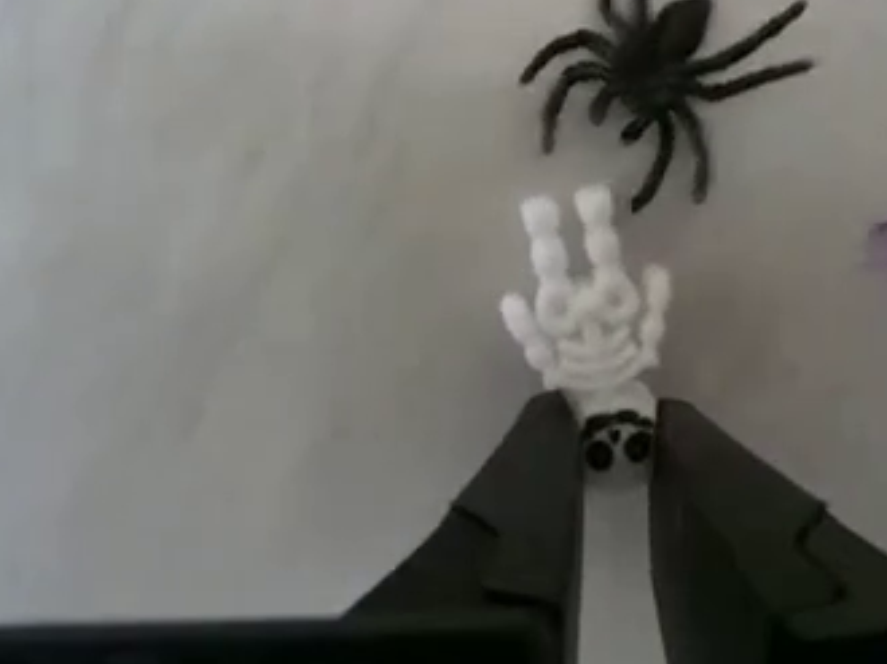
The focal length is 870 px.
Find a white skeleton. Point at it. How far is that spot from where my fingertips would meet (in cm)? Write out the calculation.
Where the fingertips would meet: pixel (612, 441), depth ≈ 11.0 cm
White skeleton: pixel (587, 350), depth ≈ 10.0 cm
Forward = object depth - fingertip depth = 10.0 - 11.0 = -1.0 cm
Right of the fingertips ≈ -0.4 cm
Down from the fingertips ≈ -1.2 cm
Total distance = √(forward² + right² + down²) = √((-1.0)² + (-0.4)² + (-1.2)²) = 1.6 cm
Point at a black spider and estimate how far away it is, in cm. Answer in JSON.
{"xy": [646, 68], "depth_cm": 9.9}
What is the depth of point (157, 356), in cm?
9.9
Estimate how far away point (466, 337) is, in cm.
10.1
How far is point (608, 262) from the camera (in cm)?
9.9
